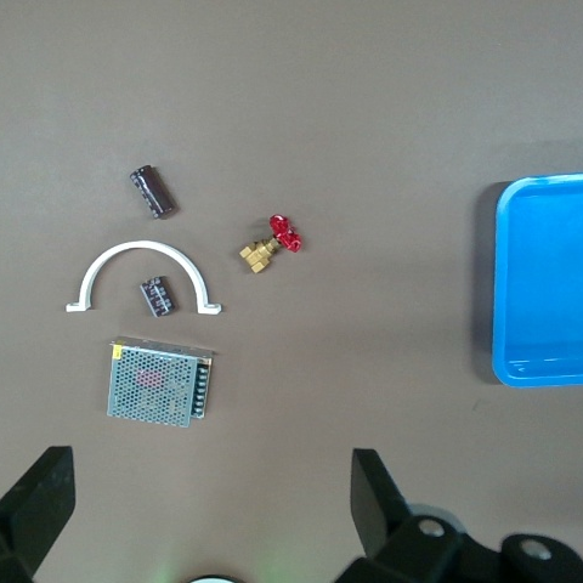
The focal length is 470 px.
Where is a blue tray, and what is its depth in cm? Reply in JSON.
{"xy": [566, 366], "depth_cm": 60.7}
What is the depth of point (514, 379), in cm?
59.7
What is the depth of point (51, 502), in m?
0.134
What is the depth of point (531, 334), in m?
0.615
